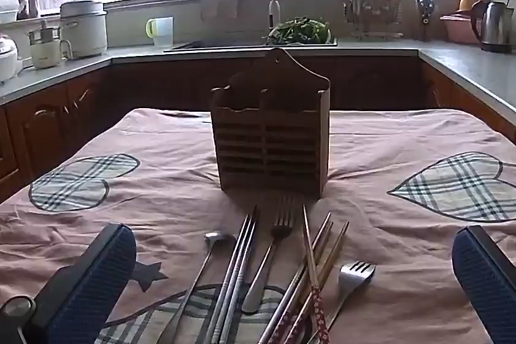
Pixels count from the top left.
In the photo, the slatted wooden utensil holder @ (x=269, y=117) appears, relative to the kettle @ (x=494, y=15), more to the left.
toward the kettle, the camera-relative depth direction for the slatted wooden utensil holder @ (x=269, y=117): farther
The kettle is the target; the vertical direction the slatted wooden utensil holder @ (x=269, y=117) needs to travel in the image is up.
